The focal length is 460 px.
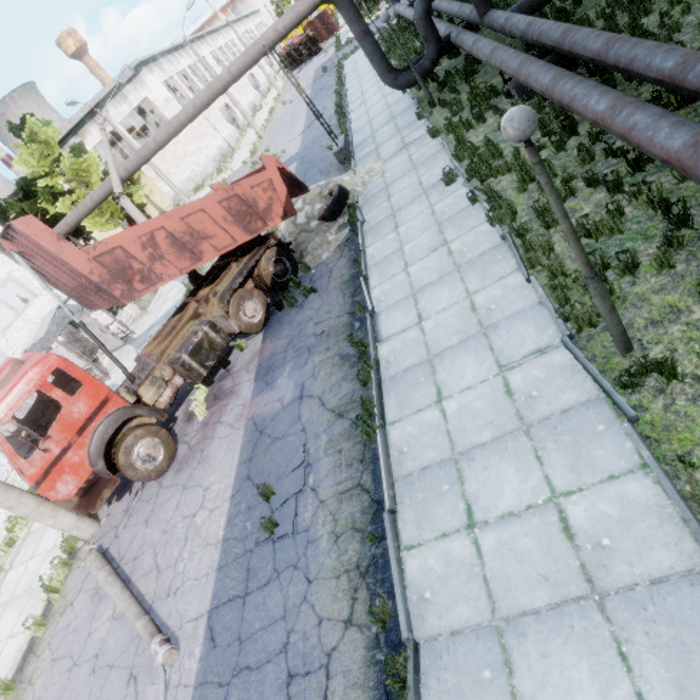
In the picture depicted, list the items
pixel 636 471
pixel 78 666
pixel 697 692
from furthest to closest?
pixel 78 666, pixel 636 471, pixel 697 692

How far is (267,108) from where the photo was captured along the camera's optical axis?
162 ft

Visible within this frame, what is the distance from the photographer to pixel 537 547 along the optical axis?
5119 mm

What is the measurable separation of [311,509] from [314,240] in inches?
350

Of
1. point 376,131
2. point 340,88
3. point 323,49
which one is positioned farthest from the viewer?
point 323,49

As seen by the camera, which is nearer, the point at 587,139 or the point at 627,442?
the point at 627,442

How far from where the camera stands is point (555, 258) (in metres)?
7.64

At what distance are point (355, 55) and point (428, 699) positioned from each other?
4124 centimetres

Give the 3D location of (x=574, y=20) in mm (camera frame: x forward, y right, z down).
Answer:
(13435, 6757, -9965)

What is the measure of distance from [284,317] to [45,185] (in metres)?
19.3

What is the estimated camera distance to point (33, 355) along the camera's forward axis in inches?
389

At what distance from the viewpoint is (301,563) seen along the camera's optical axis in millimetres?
6859

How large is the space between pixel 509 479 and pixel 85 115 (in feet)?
145

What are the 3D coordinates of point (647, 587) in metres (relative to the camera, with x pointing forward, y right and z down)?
(4.40, 2.64, 2.10)

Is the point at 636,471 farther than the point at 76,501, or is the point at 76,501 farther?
the point at 76,501

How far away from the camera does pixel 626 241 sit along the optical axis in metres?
6.99

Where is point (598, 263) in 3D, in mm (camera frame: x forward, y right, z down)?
(6735, 3588, -1282)

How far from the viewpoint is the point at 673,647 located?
4.08m

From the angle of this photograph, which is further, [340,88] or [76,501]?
[340,88]

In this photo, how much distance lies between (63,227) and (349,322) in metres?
16.5

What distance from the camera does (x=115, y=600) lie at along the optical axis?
842 centimetres

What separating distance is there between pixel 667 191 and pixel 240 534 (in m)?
8.81

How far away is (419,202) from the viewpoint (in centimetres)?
1190
